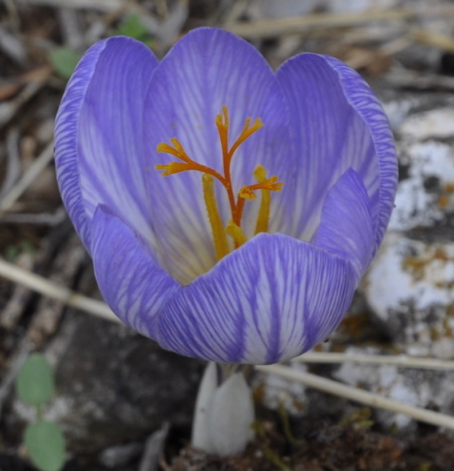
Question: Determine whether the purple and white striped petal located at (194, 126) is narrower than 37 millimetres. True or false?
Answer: True.

